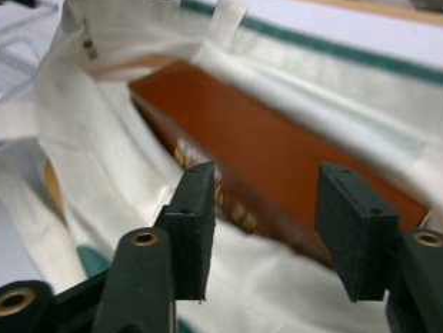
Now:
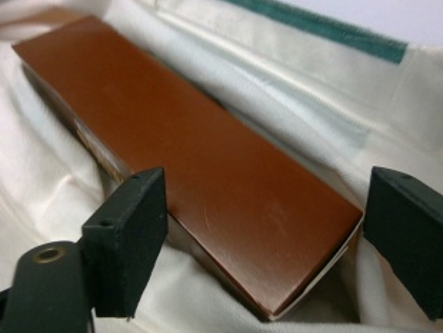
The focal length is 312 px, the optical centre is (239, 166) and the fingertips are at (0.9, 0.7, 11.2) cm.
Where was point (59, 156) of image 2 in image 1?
[159, 170]
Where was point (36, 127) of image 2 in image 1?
[142, 148]
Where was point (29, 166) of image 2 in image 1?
[139, 177]
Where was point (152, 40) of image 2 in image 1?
[237, 77]
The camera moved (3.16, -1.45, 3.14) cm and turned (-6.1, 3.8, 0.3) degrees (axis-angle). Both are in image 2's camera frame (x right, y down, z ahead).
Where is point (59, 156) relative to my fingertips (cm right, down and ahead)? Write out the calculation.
Match in image 1: (159, 170)
Lens distortion: small
Corrected for the turn = (159, 170) rotated by (6.1, -3.8, -0.3) degrees = (136, 137)
Shift in x = 136 - 59 = 77 px
Pixels from centre = 136 - 239 = -103 px
Depth = (focal length * move right - pixels from centre * move ahead) / shift = (312 * 3.16 - (-103) * 3.14) / 77 = (985.92 - (-323.42)) / 77 = 1309.34 / 77 = 17.0 cm
Right of the camera = (x - centre x) * depth / focal length = (59 - 239) * 17.0 / 312 = -9.8 cm
Down from the camera = (y - centre y) * depth / focal length = (156 - 166) * 17.0 / 312 = -0.5 cm
From the fingertips = (right, down, depth) - fingertips = (-9.8, -0.5, 17.0) - (0.9, 0.7, 11.2) = (-10.7, -1.2, 5.8) cm
Between the fingers? no
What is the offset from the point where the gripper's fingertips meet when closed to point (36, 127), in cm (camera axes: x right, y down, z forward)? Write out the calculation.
Match in image 1: (142, 148)
Lens distortion: small
Corrected for the turn = (142, 148) rotated by (6.1, -3.8, -0.3) degrees = (117, 114)
Shift in x = 117 - 36 = 81 px
Pixels from centre = 117 - 239 = -122 px
Depth = (focal length * move right - pixels from centre * move ahead) / shift = (312 * 3.16 - (-122) * 3.14) / 81 = (985.92 - (-383.08)) / 81 = 1369 / 81 = 16.9 cm
Right of the camera = (x - centre x) * depth / focal length = (36 - 239) * 16.9 / 312 = -11.0 cm
Down from the camera = (y - centre y) * depth / focal length = (127 - 166) * 16.9 / 312 = -2.1 cm
From the fingertips = (right, down, depth) - fingertips = (-11.0, -2.1, 16.9) - (0.9, 0.7, 11.2) = (-11.9, -2.8, 5.7) cm
Between the fingers? no
